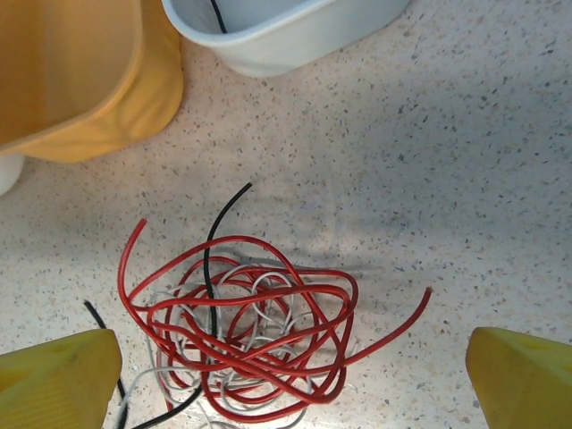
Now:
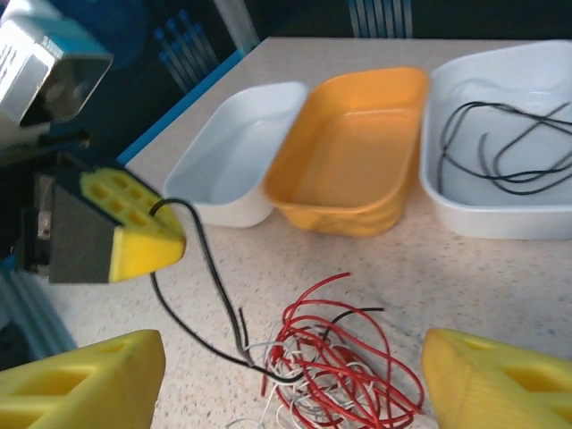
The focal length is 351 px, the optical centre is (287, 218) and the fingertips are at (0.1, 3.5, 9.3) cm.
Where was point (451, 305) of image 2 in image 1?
[287, 177]
